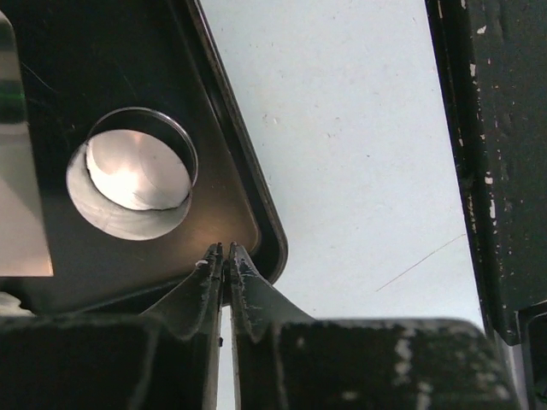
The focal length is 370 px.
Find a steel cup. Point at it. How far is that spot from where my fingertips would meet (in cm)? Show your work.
Where the fingertips would meet: at (226, 252), depth ≈ 14.9 cm
Steel cup: at (112, 224), depth ≈ 20.7 cm
Ahead = object depth - fingertip depth = 20.7 - 14.9 = 5.8 cm
Right of the fingertips ≈ -6.5 cm
Down from the fingertips ≈ -0.8 cm
Straight-line distance = √(ahead² + right² + down²) = √(5.8² + (-6.5)² + (-0.8)²) = 8.7 cm
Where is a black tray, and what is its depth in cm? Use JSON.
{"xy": [228, 202], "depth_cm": 24.4}
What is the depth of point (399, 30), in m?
0.198
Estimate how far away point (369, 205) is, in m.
0.249
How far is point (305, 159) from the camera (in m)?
0.232
